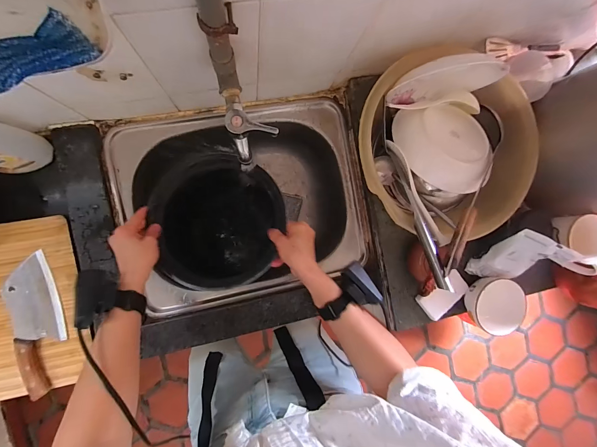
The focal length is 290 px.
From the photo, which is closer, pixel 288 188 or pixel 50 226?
pixel 50 226

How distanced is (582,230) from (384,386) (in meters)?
0.437

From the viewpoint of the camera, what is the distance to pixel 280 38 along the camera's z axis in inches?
15.34

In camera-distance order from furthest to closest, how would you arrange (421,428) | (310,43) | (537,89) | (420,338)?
1. (420,338)
2. (537,89)
3. (310,43)
4. (421,428)

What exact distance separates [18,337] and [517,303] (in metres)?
0.913

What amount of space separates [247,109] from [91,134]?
286mm

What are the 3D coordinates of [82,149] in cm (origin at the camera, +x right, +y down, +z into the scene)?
(-38.9, -13.4, 52.1)

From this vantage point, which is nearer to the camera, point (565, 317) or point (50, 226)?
point (50, 226)

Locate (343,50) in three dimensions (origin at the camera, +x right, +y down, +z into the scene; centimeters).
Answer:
(7.0, -27.0, 45.1)

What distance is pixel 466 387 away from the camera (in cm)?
149.2

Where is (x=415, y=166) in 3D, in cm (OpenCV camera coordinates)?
(20.3, -9.9, 50.3)

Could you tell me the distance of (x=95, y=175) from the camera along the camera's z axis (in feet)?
1.764

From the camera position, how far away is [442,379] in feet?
1.186

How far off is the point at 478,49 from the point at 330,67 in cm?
25.7

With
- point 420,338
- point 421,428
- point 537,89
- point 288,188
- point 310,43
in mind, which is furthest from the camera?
point 420,338

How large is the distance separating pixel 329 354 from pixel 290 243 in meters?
0.272

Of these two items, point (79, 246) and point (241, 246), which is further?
point (241, 246)

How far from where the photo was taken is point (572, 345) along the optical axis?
1.588 metres

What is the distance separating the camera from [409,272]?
1.898 feet

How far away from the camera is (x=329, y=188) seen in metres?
0.679

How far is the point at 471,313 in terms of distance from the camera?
560mm

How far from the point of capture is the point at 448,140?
19.74 inches

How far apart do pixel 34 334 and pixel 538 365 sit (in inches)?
83.39
